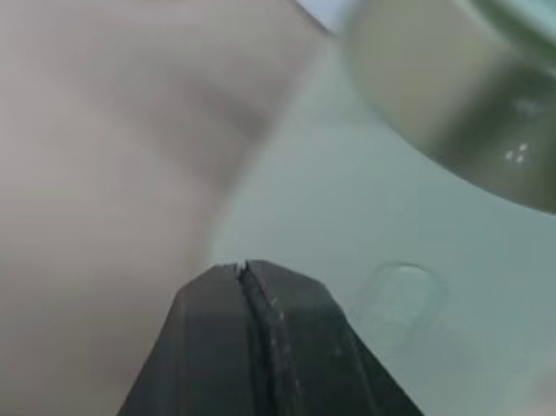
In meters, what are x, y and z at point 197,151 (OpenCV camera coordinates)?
(-0.021, -0.015, 0.198)

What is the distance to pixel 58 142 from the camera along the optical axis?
0.180 metres

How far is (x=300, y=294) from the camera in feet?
0.265

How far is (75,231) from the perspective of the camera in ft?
0.530

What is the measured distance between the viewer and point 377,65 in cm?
13.1

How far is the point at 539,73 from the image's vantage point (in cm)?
11.5

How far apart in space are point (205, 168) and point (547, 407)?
0.099 metres

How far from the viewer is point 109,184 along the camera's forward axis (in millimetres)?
176

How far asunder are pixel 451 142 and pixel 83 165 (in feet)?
0.297

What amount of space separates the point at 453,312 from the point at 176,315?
3.03 inches

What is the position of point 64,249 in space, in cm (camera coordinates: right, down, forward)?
(-4.5, 0.9, 15.7)

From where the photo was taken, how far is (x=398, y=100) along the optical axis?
0.422 ft

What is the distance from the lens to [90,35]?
8.61 inches

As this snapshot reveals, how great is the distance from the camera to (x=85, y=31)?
21.9cm

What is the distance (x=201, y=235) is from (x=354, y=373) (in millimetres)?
109

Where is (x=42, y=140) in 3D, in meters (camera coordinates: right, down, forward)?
(-0.057, -0.016, 0.178)

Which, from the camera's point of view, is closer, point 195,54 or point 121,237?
point 121,237

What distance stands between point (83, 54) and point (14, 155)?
0.165ft

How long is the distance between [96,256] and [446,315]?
72 millimetres
